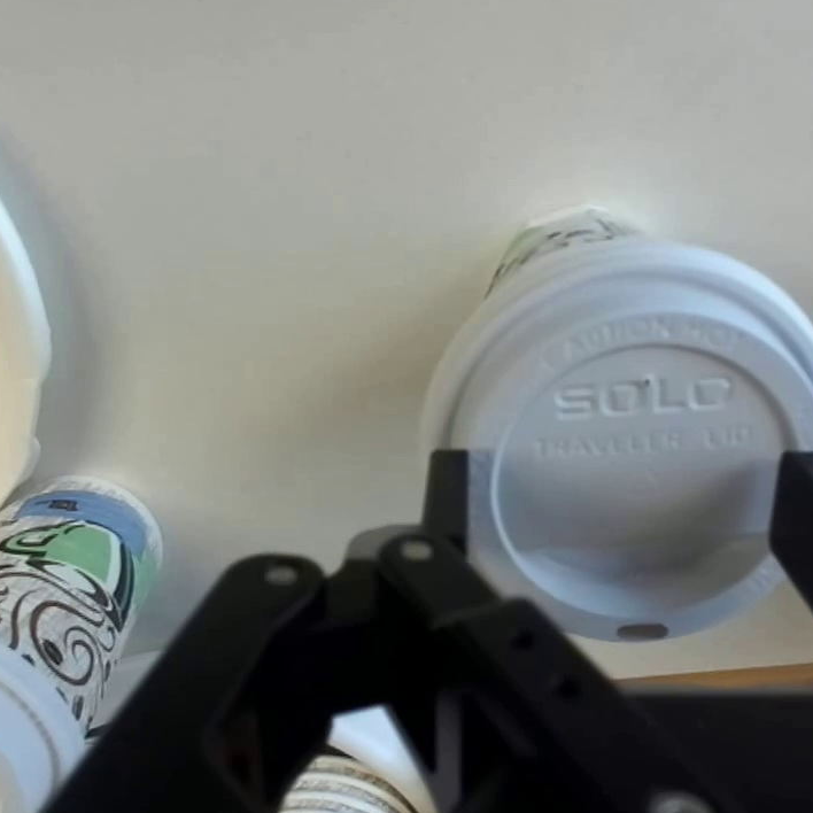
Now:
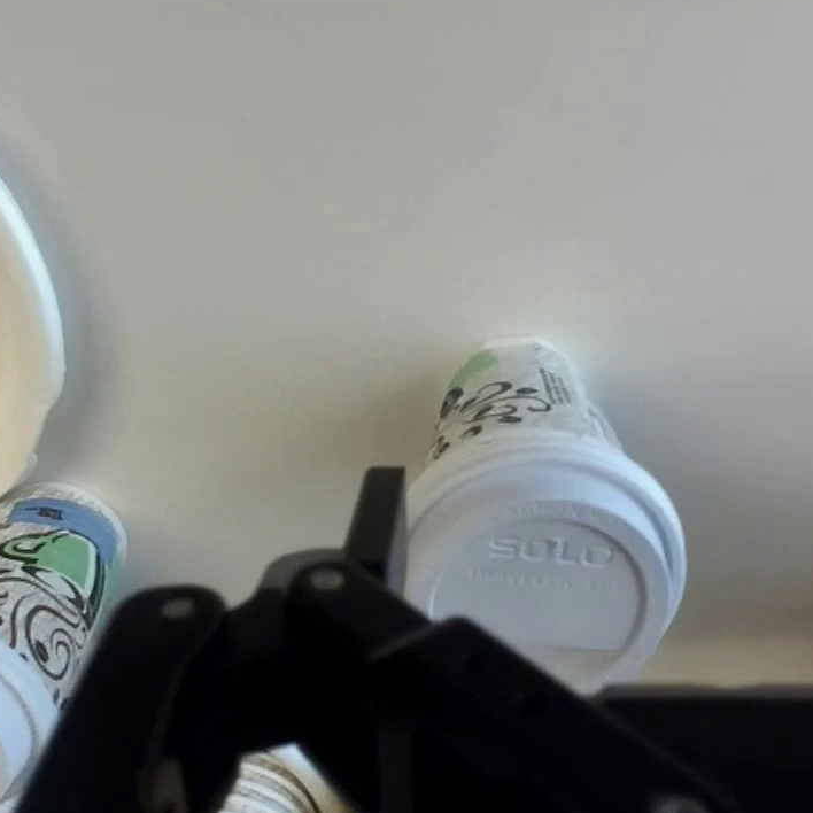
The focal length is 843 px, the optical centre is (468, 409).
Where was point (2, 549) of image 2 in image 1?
[5, 544]
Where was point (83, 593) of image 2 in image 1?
[105, 587]
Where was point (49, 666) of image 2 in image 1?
[65, 669]
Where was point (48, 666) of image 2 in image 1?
[64, 669]
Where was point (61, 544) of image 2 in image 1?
[76, 536]
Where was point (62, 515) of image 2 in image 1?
[77, 505]
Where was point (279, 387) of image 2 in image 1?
[297, 324]
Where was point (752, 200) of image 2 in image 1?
out of view
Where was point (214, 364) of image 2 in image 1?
[219, 308]
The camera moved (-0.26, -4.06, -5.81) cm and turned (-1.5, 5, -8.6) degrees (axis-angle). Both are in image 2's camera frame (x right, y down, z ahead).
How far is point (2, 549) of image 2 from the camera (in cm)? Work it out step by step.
In image 1: (5, 544)
Lens distortion: small
Without the rotation = (5, 544) rotated by (1.5, -5, 8.6) degrees = (-109, 448)
Parallax in x = -109 - 2 = -111 px
Pixels from centre = -109 - 468 = -577 px
Depth = (focal length * move right - pixels from centre * move ahead) / parallax = (843 * (-0.26) - (-577) * (-5.81)) / (-111) = (-219.18 - 3352.37) / (-111) = -3571.55 / (-111) = 32.2 cm
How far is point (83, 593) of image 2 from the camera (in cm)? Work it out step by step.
In image 1: (105, 587)
Lens distortion: small
Without the rotation = (105, 587) rotated by (1.5, -5, 8.6) degrees = (-6, 507)
Parallax in x = -6 - 83 = -89 px
Pixels from centre = -6 - 468 = -474 px
Depth = (focal length * move right - pixels from centre * move ahead) / parallax = (843 * (-0.26) - (-474) * (-5.81)) / (-89) = (-219.18 - 2753.94) / (-89) = -2973.12 / (-89) = 33.4 cm
